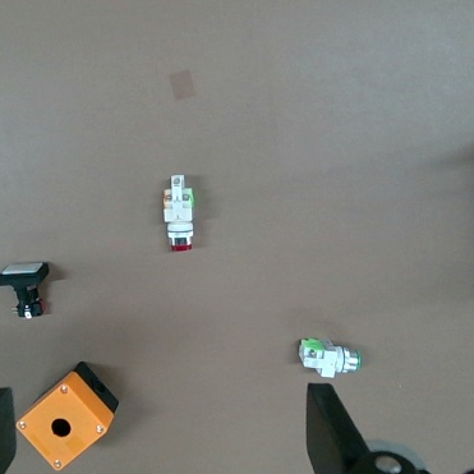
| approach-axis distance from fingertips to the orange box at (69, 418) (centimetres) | 35 |
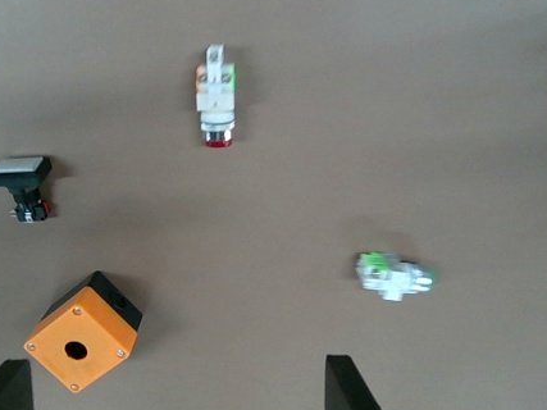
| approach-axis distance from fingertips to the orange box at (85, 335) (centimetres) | 28 |
